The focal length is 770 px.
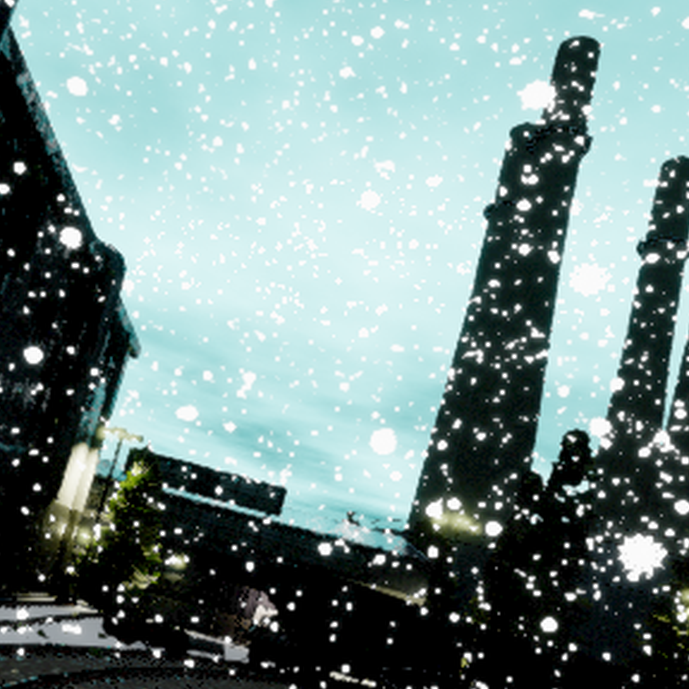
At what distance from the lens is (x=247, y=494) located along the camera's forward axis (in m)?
49.5

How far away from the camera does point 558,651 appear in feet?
128

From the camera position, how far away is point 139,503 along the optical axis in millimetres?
42380

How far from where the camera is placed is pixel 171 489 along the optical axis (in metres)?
48.2

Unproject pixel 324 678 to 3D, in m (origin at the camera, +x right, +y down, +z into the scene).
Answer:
(-0.86, 13.42, 29.21)

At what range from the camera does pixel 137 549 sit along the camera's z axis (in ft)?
130

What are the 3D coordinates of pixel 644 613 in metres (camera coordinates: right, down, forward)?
(20.20, 19.03, 54.90)

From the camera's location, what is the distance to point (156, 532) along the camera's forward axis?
134ft

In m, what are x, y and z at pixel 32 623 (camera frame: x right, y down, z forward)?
(-10.20, 9.14, 22.67)

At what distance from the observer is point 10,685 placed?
11337mm

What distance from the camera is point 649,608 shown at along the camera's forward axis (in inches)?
2166

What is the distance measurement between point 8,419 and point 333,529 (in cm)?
2673

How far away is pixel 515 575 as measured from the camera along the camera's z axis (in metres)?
53.8
